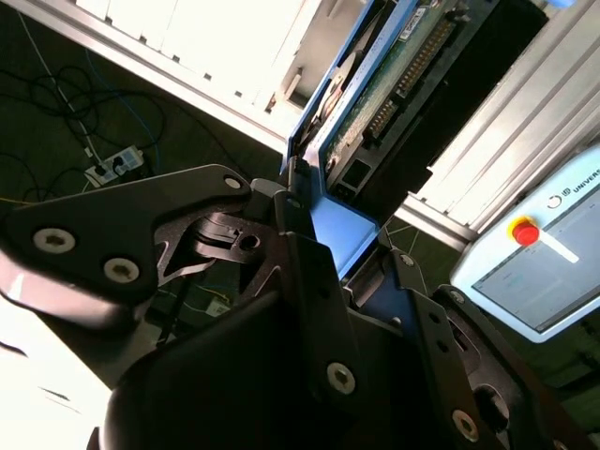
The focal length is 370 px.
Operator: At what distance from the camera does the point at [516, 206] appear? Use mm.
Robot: 478 millimeters.
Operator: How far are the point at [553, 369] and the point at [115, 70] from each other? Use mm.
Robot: The distance is about 2386 millimeters.
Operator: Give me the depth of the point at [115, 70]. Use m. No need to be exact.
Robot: About 1.22 meters from the camera.
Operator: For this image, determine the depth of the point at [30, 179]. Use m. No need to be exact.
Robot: Roughly 1.42 meters from the viewpoint.
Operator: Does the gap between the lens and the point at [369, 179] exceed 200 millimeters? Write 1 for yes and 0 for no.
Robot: 0
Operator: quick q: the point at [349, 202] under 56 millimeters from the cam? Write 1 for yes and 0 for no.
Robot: 0
